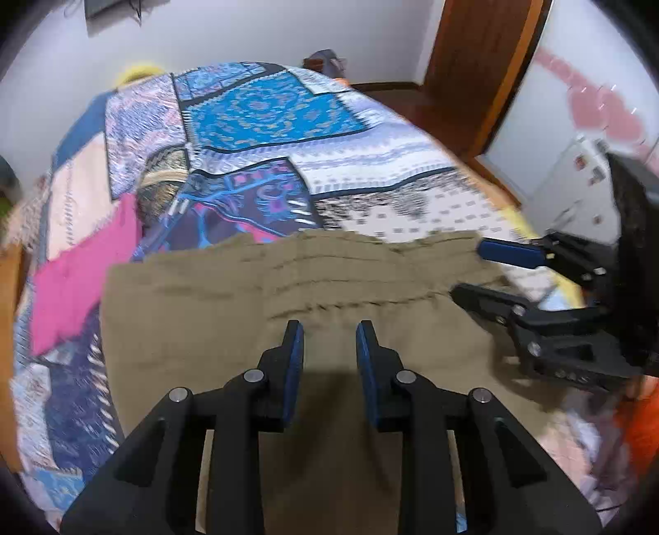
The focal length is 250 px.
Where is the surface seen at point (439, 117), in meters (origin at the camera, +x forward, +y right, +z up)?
(1.559, 0.825, 1.124)

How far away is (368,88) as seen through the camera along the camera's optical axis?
5.277 ft

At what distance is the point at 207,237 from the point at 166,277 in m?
0.060

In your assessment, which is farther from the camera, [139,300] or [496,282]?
[496,282]

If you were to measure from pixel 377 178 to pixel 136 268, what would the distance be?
256mm

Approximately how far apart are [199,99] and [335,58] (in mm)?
1183

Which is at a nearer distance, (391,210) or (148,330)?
(148,330)

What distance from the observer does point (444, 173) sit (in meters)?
0.294

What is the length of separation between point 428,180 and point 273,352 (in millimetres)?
278

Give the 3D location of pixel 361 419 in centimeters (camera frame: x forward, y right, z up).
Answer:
(10.7, 1.5, -7.6)

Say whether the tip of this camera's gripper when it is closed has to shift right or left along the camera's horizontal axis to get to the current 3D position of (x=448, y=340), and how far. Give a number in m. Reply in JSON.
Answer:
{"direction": "right", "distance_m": 0.071}

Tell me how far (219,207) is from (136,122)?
1.182 ft

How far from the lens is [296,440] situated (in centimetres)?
9.8

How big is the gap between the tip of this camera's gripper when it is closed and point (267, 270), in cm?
5.4

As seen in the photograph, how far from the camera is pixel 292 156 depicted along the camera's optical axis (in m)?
0.263

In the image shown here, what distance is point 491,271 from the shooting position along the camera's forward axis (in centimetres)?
17.5

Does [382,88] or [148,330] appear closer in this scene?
[148,330]

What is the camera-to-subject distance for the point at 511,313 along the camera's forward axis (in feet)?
0.377

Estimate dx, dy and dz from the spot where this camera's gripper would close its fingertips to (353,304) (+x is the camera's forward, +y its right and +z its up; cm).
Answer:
(1.1, 1.3, 1.3)

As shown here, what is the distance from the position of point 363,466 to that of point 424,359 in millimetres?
68

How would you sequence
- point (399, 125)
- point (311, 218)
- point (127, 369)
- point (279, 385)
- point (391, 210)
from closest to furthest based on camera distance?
point (279, 385) → point (127, 369) → point (311, 218) → point (391, 210) → point (399, 125)

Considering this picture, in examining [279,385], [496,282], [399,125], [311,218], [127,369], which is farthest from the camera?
[399,125]

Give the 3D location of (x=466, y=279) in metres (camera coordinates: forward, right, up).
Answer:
(0.169, 0.101, -0.010)

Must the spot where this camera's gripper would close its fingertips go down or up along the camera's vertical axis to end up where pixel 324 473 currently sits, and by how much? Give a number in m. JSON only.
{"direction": "down", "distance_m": 0.064}

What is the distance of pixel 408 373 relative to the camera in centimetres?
7.5

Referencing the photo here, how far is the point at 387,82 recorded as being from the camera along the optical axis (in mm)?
1659

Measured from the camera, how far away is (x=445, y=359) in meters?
0.130
